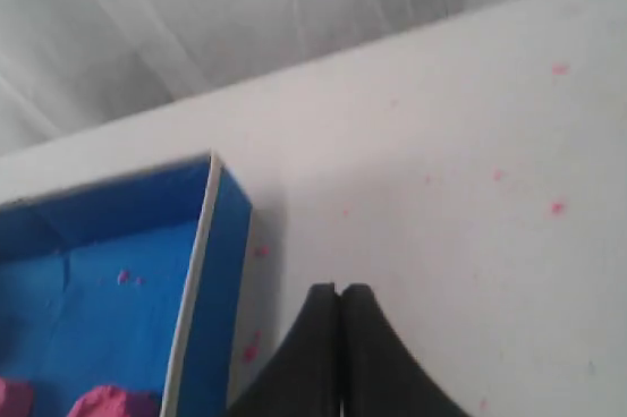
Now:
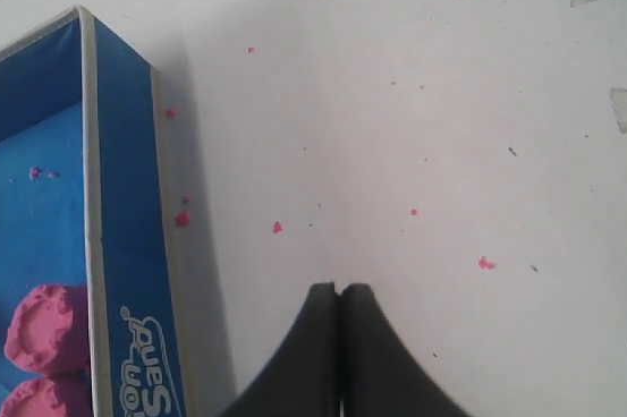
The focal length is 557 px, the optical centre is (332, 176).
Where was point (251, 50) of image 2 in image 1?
[345, 212]
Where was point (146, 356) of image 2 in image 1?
out of view
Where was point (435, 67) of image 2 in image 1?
[514, 269]
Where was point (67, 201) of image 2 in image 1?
[147, 309]
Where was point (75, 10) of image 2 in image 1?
[208, 152]
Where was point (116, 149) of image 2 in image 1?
[213, 276]
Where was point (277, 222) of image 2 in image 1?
hidden
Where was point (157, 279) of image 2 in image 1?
[215, 409]
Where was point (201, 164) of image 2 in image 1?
[277, 305]
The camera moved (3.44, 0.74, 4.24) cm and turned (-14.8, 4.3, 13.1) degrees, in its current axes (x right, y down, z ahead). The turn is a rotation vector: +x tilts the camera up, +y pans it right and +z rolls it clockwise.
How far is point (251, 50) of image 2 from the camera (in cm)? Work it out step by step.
In image 1: (345, 212)
Lens distortion: small
Without the rotation = (345, 212) rotated by (14.8, -4.3, -13.1) degrees = (294, 69)
Disparity in x = 294 − 251 = 43 px
Pixels from centre = 294 − 332 = -38 px
Depth = (focal length × move right − pixels from centre × move ahead) / disparity = (557 × 3.44 − (-38) × 4.24) / 43 = (1916.08 − (-161.12)) / 43 = 2077.2 / 43 = 48.3 cm
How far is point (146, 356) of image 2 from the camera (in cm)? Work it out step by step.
In image 1: out of view, so can't triangulate
Estimated depth ≈ 34.1 cm
